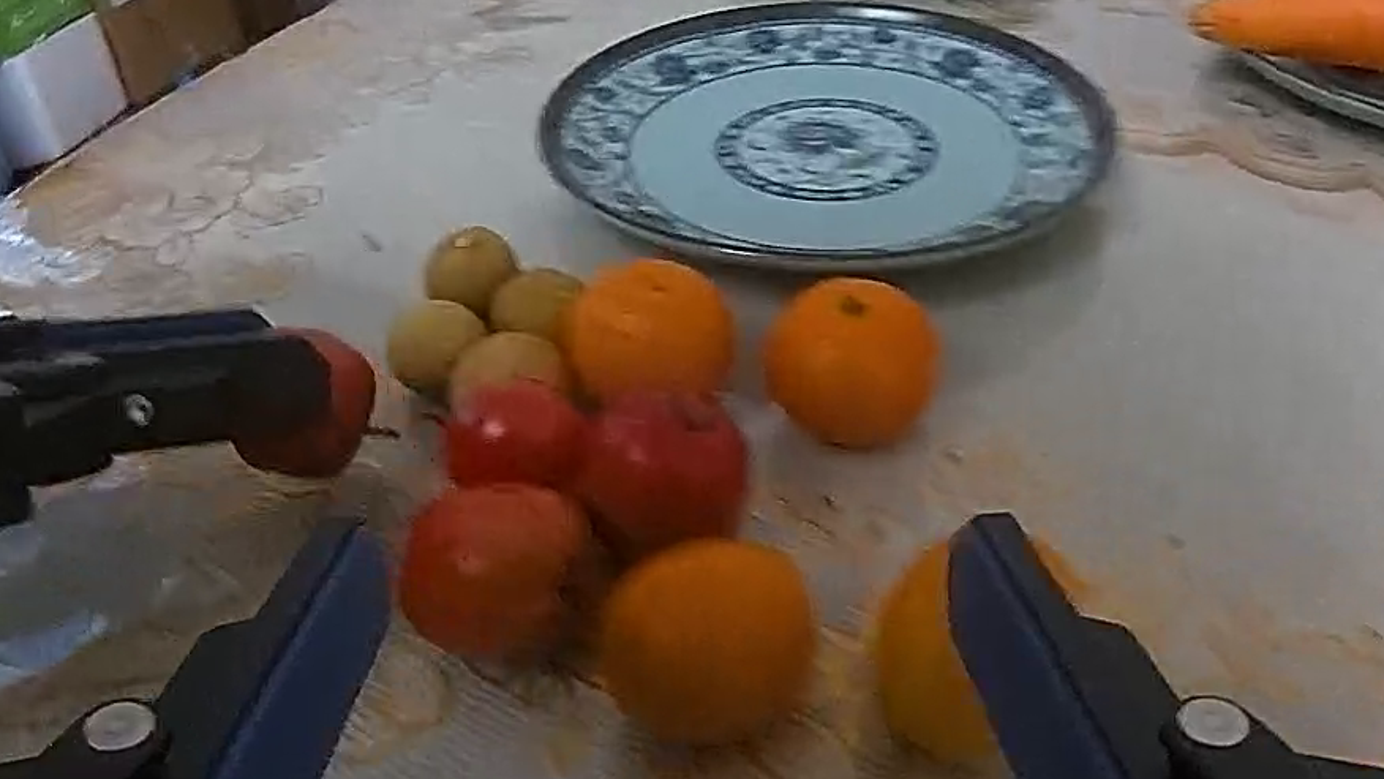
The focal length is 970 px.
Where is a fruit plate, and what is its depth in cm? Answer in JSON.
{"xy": [849, 136], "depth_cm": 30.0}
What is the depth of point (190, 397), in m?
0.148
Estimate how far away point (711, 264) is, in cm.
25.7
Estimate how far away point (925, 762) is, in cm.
13.8
